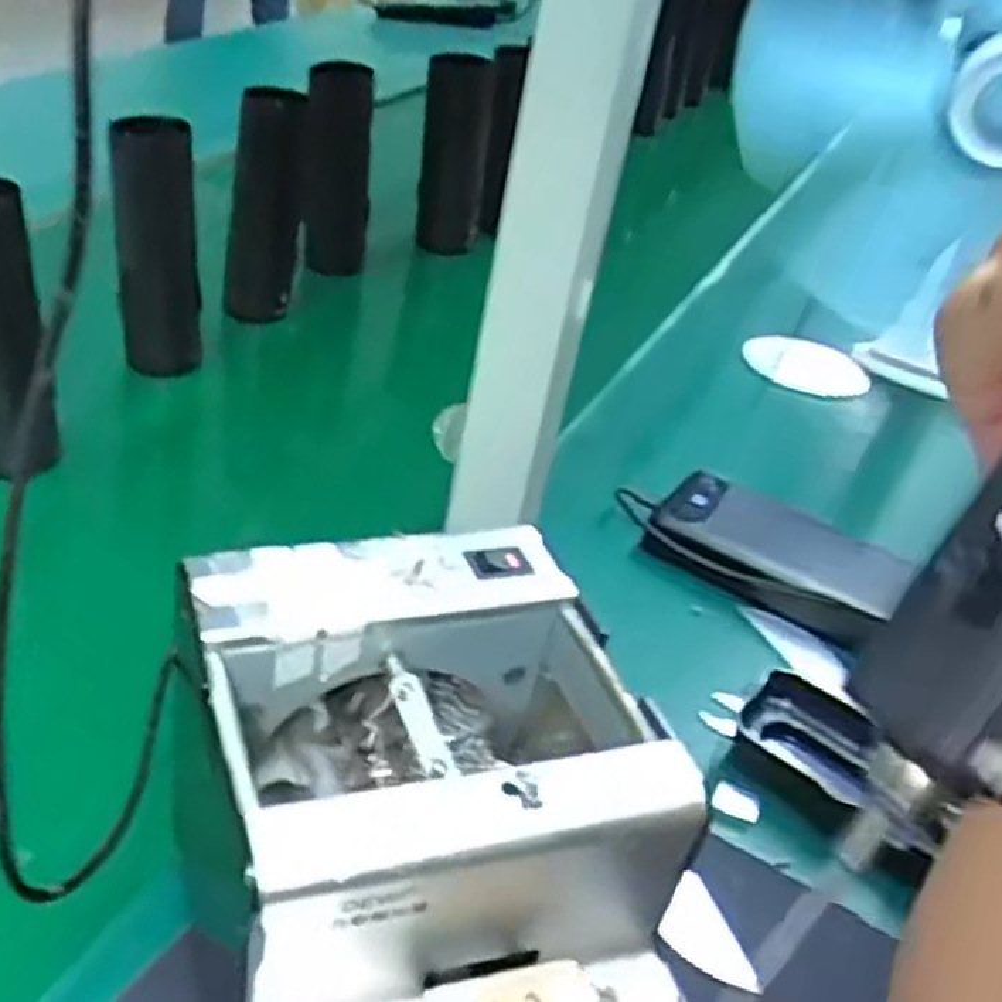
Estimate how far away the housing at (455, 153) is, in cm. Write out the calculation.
Opposite edges: (463, 54), (447, 255)
Physical size ≈ 17.5 cm
Size in pixels = √((463 − 447)² + (255 − 54)²) = 202 px
Focal length ≈ 1080 px
Distance = focal length × physical size / size in pixels = 1080 × 17.5 / 202 = 93.6 cm
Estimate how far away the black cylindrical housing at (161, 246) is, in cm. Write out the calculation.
Opposite edges: (149, 114), (164, 378)
Physical size ≈ 18.0 cm
Size in pixels = √((164 − 149)² + (378 − 114)²) = 264 px
Distance = focal length × physical size / size in pixels = 1080 × 18.0 / 264 = 73.6 cm
